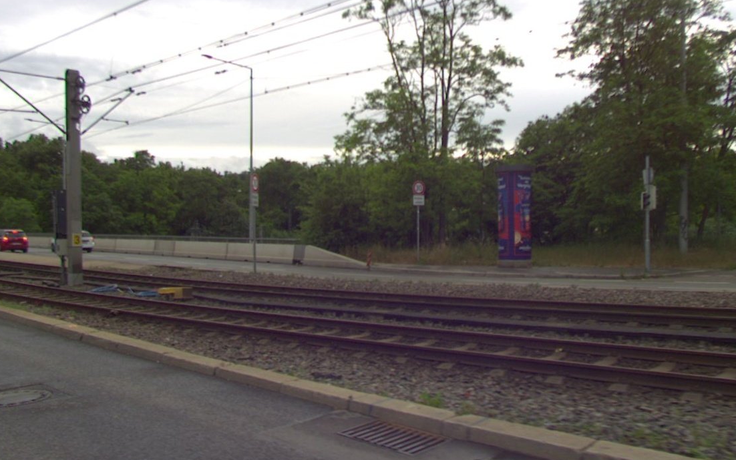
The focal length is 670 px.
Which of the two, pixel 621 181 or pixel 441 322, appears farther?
pixel 621 181

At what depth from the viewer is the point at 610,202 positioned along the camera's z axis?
3624cm

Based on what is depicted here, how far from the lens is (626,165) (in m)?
30.1

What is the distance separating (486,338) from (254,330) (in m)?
3.50

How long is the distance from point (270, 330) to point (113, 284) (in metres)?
12.0

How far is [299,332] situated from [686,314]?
567 cm

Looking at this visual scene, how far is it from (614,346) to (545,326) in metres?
1.65

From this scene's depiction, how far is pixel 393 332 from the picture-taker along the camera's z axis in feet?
33.1

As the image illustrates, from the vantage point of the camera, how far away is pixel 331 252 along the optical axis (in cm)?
3340

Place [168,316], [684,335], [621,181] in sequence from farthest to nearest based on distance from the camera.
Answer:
[621,181]
[168,316]
[684,335]

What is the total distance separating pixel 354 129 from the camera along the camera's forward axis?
33389 mm

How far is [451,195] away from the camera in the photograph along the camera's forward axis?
107ft

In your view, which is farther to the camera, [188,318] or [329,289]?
[329,289]

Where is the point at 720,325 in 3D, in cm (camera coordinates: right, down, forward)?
(502, 132, 939)

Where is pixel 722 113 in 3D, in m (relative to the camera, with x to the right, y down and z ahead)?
(16.98, -5.43, 31.63)

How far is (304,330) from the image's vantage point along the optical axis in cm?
1099

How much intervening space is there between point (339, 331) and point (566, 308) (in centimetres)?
373

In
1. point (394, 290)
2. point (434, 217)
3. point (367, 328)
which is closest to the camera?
point (367, 328)

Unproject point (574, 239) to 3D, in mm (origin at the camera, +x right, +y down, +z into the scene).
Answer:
(11216, 514, 36100)

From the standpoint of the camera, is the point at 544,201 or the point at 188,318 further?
the point at 544,201

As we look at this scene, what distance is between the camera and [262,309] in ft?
45.7

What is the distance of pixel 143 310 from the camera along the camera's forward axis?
14.5 m

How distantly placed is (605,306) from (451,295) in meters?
3.82
